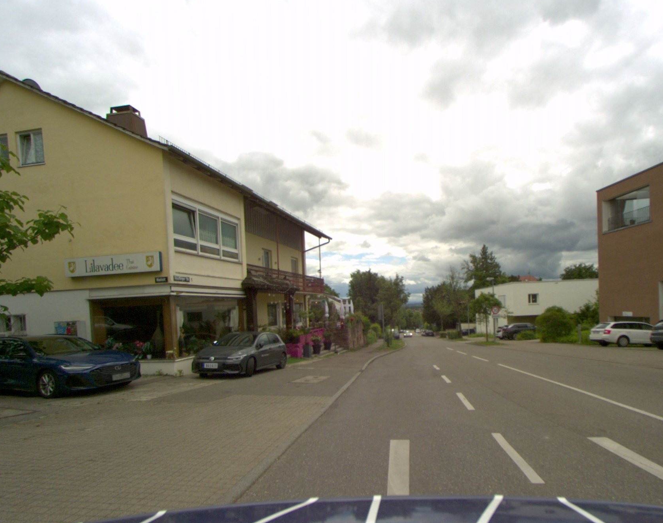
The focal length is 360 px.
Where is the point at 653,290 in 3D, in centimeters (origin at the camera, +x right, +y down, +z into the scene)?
(2066, 172, 2047)

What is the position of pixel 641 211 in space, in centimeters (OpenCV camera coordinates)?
(2087, -343, 2238)

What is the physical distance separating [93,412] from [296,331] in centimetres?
1267

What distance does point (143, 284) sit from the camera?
40.0 feet

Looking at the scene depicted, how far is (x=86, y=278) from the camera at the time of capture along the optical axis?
41.6 feet

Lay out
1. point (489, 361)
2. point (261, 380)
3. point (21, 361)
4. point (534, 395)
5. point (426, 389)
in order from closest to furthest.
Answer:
point (534, 395)
point (426, 389)
point (21, 361)
point (261, 380)
point (489, 361)

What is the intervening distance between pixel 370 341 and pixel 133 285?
30168 millimetres

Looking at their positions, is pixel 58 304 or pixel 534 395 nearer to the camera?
pixel 534 395

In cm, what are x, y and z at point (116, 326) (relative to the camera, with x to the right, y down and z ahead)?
(-874, 281, 1595)

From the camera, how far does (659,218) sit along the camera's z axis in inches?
808

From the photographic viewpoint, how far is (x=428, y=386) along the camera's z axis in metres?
8.94

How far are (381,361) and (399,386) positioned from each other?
8403 millimetres

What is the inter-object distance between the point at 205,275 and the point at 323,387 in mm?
6487

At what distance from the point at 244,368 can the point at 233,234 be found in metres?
6.86

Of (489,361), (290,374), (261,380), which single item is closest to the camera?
(261,380)

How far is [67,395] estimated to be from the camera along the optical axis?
8.43 metres

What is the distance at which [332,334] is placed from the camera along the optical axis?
22.7 meters

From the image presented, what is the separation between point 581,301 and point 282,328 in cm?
4360

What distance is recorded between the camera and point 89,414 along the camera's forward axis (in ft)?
24.7

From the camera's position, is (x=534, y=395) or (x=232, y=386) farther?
(x=232, y=386)

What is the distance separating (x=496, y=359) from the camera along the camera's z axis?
50.1 ft

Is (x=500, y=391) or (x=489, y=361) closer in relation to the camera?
(x=500, y=391)

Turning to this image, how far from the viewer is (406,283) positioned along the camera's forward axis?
1225 inches
